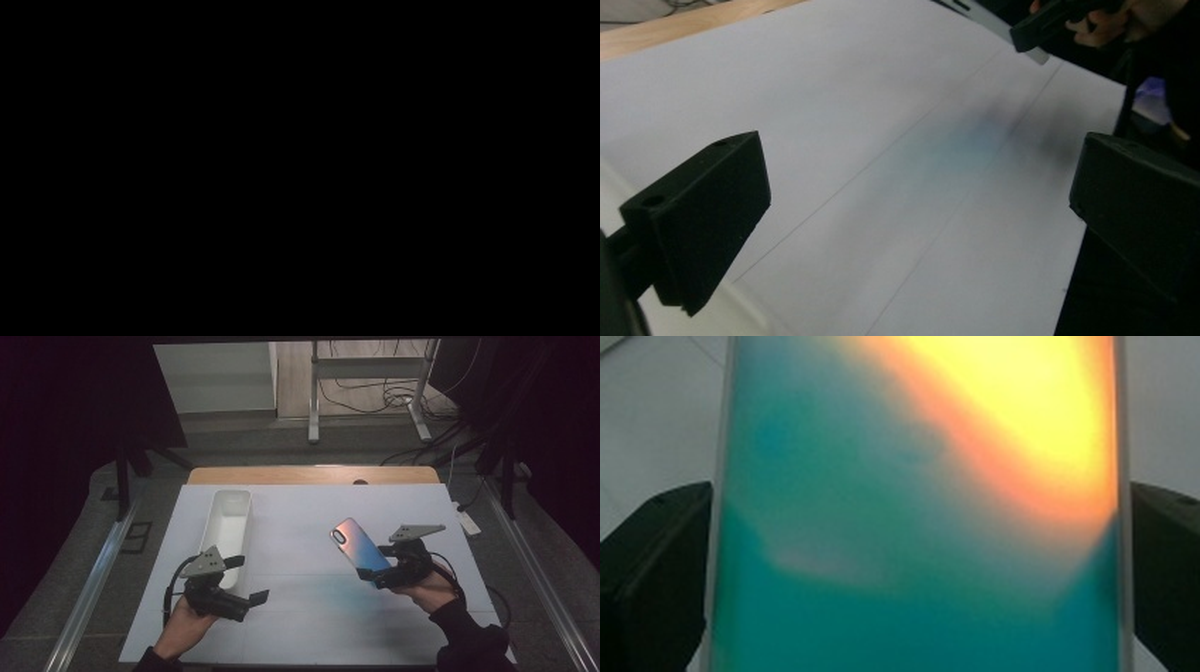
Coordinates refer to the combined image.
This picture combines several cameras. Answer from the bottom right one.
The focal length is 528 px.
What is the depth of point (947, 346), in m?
0.082
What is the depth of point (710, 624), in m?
0.080
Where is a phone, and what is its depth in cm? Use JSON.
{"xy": [923, 501], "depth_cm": 8.0}
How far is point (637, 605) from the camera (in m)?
0.061
